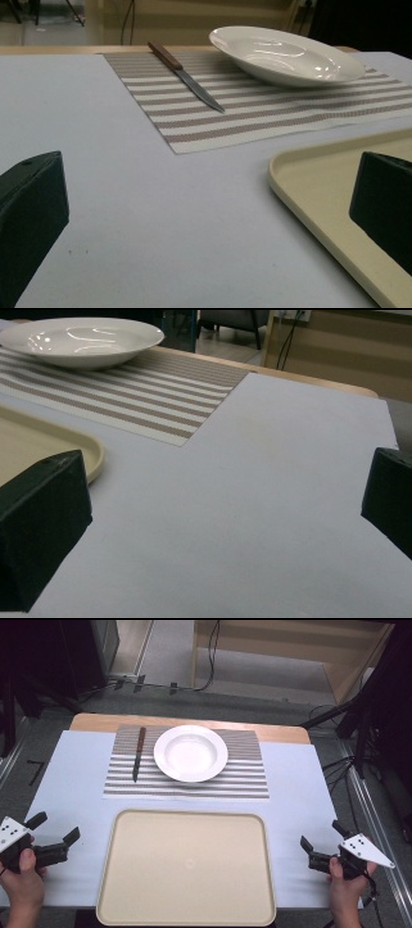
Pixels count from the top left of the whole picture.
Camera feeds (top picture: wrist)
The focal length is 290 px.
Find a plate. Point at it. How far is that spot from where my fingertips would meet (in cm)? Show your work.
Where the fingertips would meet: pixel (204, 161), depth ~ 11.2 cm
Plate: pixel (284, 55), depth ~ 45.9 cm
Forward = object depth - fingertip depth = 45.9 - 11.2 = 34.7 cm
Right of the fingertips ~ 16.1 cm
Down from the fingertips ~ -16.5 cm
Straight-line distance = sqrt(forward**2 + right**2 + down**2) = sqrt(34.7**2 + 16.1**2 + (-16.5)**2) = 41.7 cm
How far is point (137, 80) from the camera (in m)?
0.334
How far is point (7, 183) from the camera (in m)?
0.069
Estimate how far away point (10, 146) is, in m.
0.214
